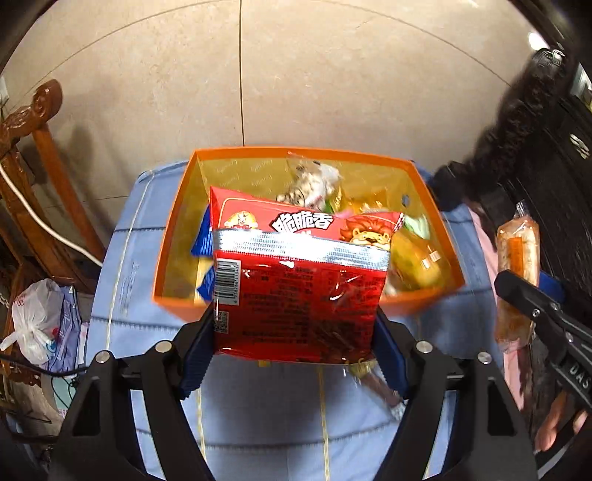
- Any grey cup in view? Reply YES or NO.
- NO
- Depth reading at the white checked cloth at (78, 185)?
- I don't see any white checked cloth in this image.
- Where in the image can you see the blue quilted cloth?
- (259, 426)
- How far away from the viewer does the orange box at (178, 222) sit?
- The orange box at (178, 222) is at a depth of 25.8 centimeters.
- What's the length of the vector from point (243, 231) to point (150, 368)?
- As the crow flies, point (243, 231) to point (150, 368) is 7.3 centimeters.
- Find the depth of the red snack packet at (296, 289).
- Relative to the camera, the red snack packet at (296, 289) sits at a depth of 10.4 centimeters.
